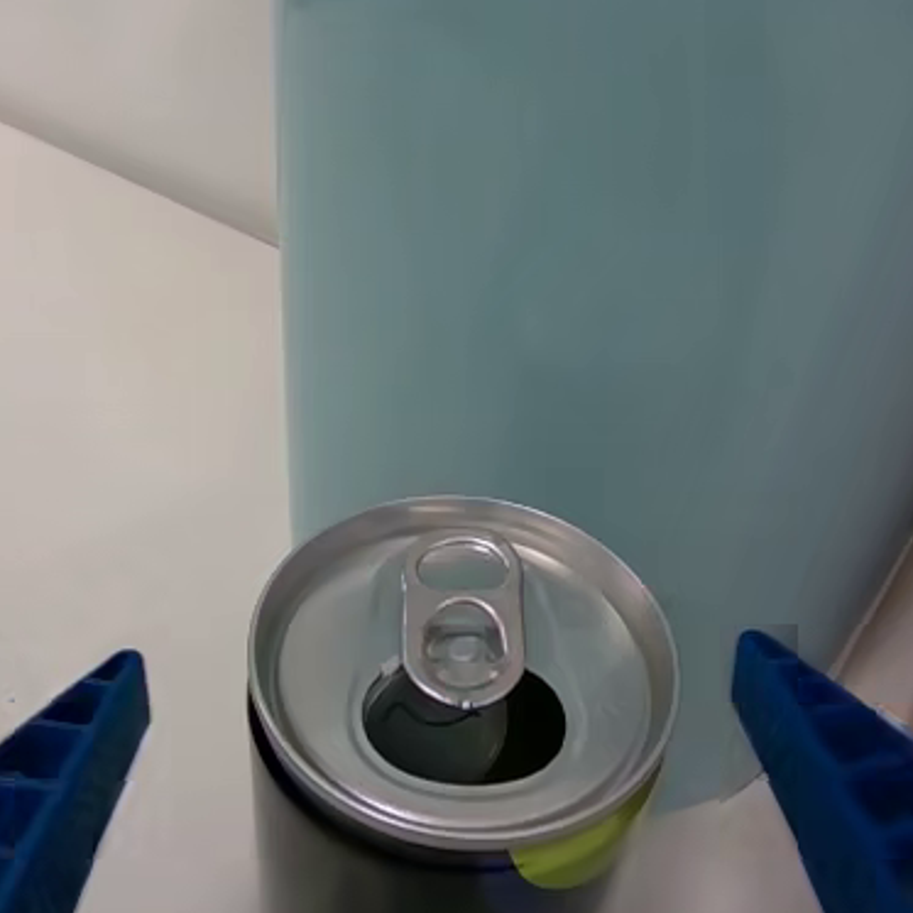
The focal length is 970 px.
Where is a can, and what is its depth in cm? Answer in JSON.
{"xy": [451, 757], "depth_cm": 10.9}
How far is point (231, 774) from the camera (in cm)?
21.2
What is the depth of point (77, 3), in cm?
43.8
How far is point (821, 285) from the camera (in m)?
0.135
